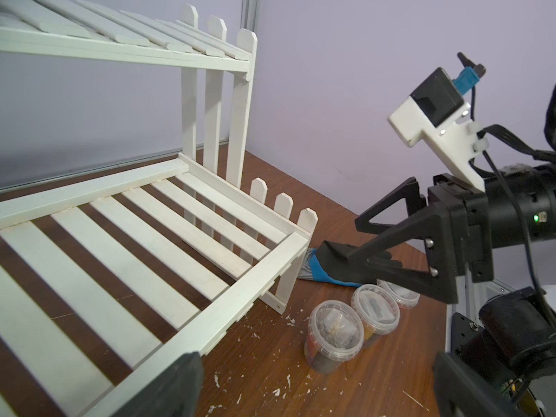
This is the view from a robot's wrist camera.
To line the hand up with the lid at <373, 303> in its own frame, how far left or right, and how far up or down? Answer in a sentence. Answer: It's 9.2 cm right and 16.1 cm down in the gripper's frame.
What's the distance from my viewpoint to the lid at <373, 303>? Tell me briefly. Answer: Looks like 34.1 cm.
